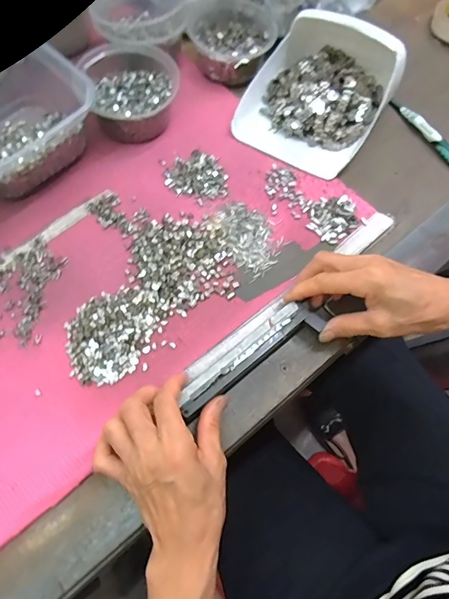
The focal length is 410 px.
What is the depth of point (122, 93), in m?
0.460
